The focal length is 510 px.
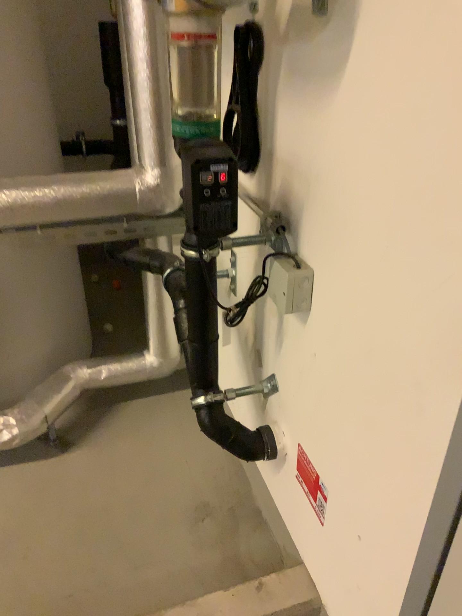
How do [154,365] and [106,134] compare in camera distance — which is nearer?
[154,365]

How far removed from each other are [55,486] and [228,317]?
2.78ft

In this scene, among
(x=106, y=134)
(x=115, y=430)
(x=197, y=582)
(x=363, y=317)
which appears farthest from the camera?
(x=106, y=134)

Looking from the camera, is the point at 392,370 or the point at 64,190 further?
the point at 64,190

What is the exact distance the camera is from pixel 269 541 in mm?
1299

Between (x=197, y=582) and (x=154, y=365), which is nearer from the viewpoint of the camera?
(x=197, y=582)

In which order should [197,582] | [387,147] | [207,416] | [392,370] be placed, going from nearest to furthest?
[387,147] < [392,370] < [207,416] < [197,582]

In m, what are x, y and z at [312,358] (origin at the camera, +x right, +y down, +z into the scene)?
(0.15, 0.10, 0.91)

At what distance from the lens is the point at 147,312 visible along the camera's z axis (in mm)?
1727

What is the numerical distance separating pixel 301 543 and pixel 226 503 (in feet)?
1.10

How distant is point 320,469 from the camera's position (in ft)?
3.11

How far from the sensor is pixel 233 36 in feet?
3.33

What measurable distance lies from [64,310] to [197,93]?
1.08 metres

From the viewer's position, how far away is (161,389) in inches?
72.1

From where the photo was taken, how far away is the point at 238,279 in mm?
1101

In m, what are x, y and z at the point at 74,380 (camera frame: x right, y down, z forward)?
(-0.48, 0.24, 1.59)

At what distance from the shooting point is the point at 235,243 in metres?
1.08

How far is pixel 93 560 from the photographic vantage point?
126cm

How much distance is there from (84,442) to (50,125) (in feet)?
3.23

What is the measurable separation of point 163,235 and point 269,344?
1.55ft

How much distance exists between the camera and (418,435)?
62 cm

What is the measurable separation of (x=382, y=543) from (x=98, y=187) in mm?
882

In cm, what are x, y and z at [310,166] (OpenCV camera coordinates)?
(13, -21, 80)
